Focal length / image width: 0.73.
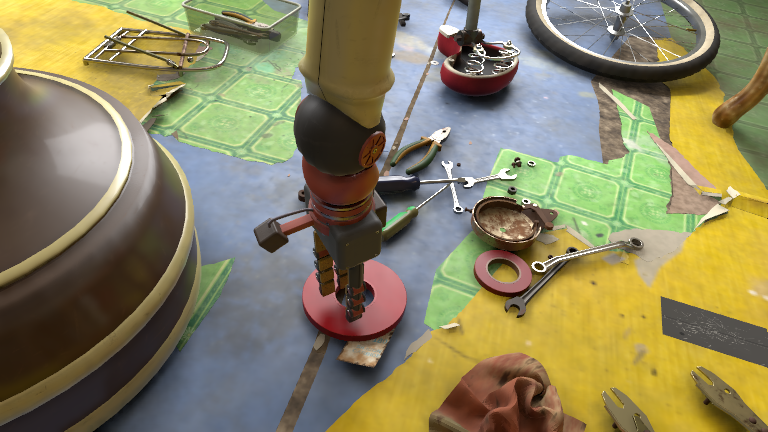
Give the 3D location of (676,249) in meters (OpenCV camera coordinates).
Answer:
(0.483, 0.055, 0.935)

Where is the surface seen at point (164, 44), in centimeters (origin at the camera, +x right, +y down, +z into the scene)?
(-49.0, -38.3, 126.4)

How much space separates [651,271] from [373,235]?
0.537m

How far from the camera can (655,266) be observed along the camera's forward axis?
2.948 feet

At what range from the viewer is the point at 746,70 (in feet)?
4.967

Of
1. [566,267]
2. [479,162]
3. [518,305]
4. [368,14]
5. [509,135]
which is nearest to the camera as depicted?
[368,14]

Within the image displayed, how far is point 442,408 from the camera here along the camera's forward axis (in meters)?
0.671

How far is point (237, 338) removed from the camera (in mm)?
715

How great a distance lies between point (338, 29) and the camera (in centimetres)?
41.4

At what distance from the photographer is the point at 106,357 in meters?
0.555

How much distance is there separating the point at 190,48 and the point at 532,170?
0.793m

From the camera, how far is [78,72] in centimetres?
113.8

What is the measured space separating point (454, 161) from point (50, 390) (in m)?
0.739

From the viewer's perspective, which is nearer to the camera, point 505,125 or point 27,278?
point 27,278

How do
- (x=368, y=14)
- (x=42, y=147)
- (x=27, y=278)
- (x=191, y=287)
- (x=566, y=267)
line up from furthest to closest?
(x=566, y=267) → (x=191, y=287) → (x=42, y=147) → (x=27, y=278) → (x=368, y=14)

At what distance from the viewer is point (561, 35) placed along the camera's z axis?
143.2 cm

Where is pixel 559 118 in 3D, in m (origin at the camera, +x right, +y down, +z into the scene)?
(0.376, -0.209, 1.214)

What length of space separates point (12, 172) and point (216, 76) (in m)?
0.698

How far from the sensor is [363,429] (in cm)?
64.2

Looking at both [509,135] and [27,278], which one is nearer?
[27,278]

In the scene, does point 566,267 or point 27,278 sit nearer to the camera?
point 27,278

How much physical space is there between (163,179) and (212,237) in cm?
18.9

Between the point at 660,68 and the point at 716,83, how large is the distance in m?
0.203
